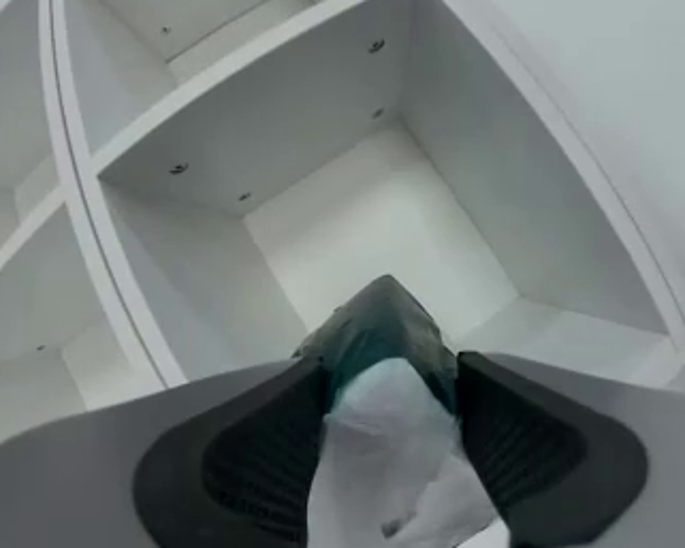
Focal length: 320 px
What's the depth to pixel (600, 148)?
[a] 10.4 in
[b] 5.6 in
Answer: [b] 5.6 in
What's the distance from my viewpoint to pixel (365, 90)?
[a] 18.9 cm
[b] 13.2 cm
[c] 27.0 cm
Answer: [c] 27.0 cm
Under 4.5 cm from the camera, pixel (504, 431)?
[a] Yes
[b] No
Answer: [b] No
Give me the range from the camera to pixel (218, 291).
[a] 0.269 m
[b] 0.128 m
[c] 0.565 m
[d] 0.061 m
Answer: [a] 0.269 m
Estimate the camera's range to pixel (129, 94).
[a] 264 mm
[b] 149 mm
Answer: [a] 264 mm
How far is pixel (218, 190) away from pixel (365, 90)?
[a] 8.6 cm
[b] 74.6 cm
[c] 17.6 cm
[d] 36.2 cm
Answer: [c] 17.6 cm
